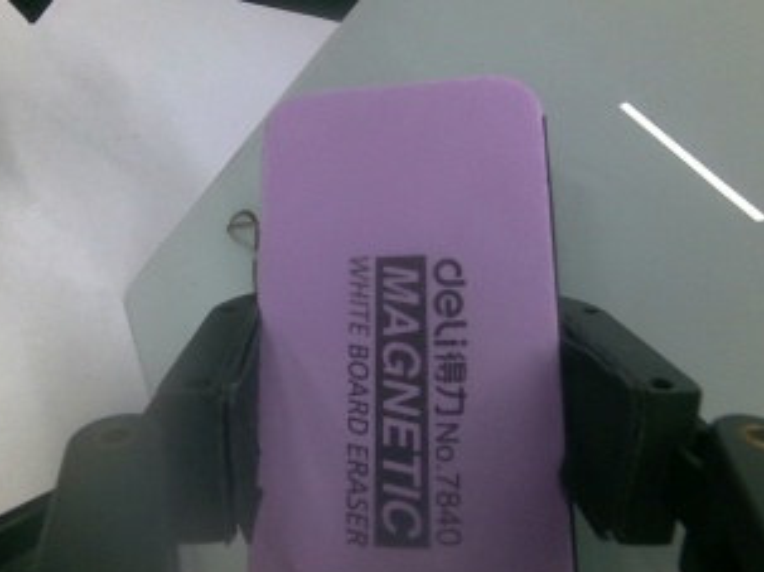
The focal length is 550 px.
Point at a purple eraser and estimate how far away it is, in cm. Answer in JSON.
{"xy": [414, 515], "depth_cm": 7.4}
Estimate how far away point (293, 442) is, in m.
0.079
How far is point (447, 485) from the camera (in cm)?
7.5
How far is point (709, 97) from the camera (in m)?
0.105
